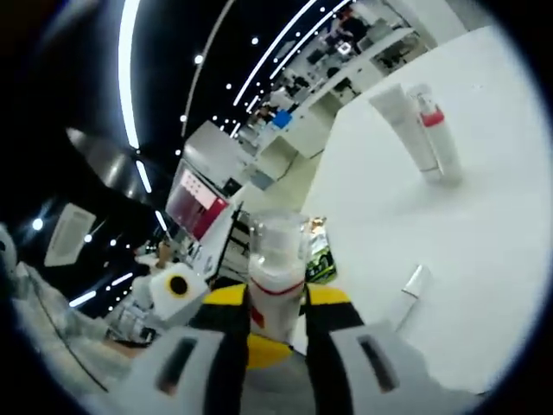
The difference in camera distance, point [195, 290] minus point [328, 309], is ten centimetres.
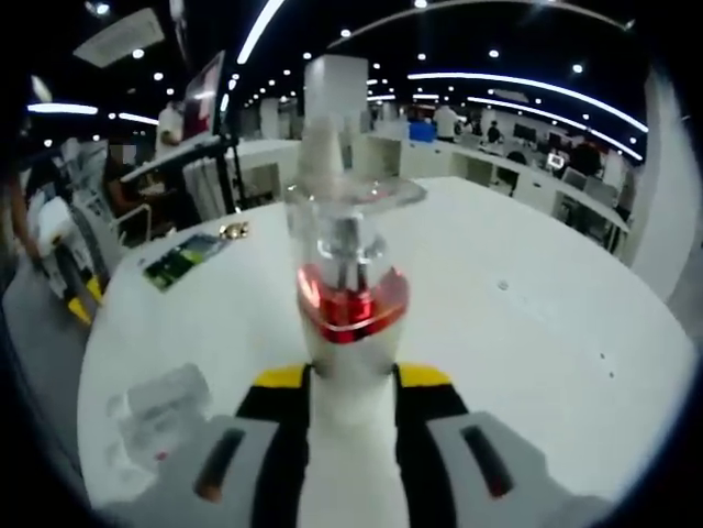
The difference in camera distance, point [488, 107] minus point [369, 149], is fifty-nine centimetres.
